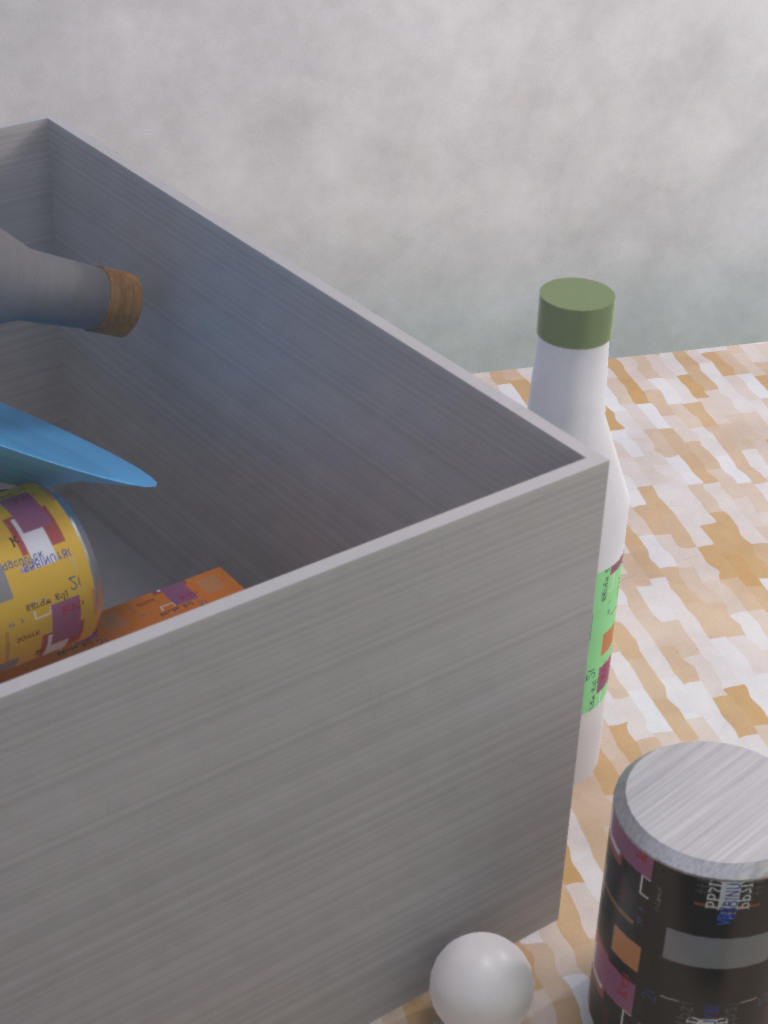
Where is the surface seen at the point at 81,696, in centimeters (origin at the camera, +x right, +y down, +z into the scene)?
(-8.9, 5.4, 56.0)

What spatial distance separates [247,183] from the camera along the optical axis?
3.828 feet

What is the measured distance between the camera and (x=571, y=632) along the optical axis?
697 mm

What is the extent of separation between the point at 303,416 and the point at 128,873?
262 millimetres

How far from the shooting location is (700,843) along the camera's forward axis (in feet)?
2.171

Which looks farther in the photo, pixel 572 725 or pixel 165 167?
pixel 165 167

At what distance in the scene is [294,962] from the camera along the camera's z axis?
684 mm

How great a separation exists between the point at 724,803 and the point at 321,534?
0.763 feet

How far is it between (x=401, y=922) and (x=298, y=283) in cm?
26.1

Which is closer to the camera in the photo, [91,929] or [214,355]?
[91,929]

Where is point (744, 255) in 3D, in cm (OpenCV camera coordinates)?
(24.6, -17.5, 129.7)

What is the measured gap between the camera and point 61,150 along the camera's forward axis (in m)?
0.921

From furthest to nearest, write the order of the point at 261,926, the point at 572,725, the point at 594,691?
the point at 594,691 > the point at 572,725 > the point at 261,926

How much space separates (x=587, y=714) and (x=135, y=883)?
0.925 feet

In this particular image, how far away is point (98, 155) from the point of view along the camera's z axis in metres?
0.892

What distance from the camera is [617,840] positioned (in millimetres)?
679

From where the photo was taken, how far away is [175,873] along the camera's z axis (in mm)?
622

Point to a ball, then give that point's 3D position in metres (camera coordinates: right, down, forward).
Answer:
[481, 981], at (0.036, 0.174, 0.704)
